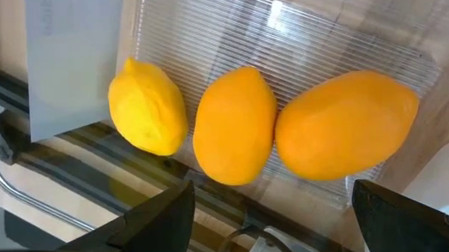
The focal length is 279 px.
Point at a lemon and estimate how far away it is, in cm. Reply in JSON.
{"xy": [148, 107], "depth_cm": 18.0}
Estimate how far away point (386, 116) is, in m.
0.14
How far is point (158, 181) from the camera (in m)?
0.23
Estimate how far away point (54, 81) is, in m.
0.16
